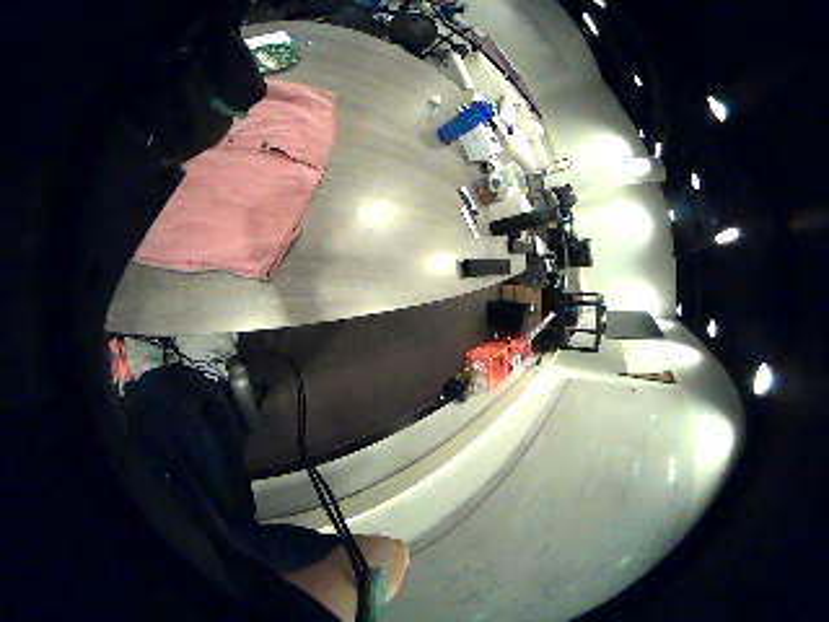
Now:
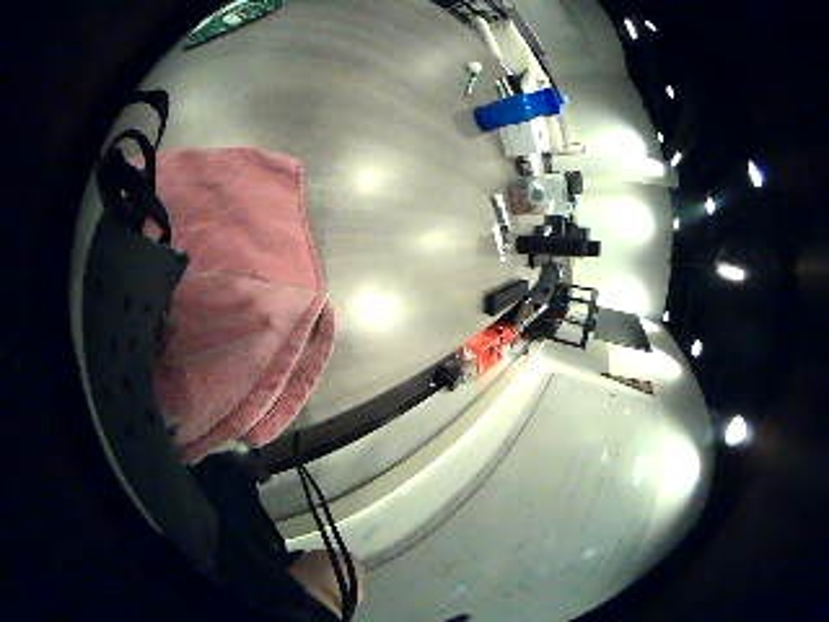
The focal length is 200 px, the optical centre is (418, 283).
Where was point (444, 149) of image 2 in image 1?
[413, 154]
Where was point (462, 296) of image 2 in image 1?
[437, 256]
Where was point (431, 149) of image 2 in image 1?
[403, 154]
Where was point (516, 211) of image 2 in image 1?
[485, 201]
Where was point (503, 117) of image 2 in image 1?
[459, 128]
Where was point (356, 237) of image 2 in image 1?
[352, 199]
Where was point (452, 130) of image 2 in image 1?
[419, 143]
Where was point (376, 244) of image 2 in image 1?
[365, 205]
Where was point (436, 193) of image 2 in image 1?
[408, 180]
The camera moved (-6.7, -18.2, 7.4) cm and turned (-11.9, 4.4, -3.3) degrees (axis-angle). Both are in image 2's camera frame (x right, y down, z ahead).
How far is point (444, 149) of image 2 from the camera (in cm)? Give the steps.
Match in image 1: (413, 154)
Lens distortion: too large to triangulate
Estimated depth ≈ 29.2 cm
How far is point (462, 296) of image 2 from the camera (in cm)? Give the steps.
Match in image 1: (437, 256)
Lens distortion: small
Corrected for the turn = (437, 256) rotated by (11.9, -4.4, 3.3) degrees = (425, 213)
Shift in y = 213 − 296 = -83 px
Pixels from centre = 213 − 283 = -70 px
Depth = (focal length × move down − pixels from centre × move ahead) ÷ shift = (200 × (-18.2) − (-70) × 7.4) ÷ (-83) = (-3640 − (-518)) ÷ (-83) = -3122 ÷ (-83) = 37.6 cm
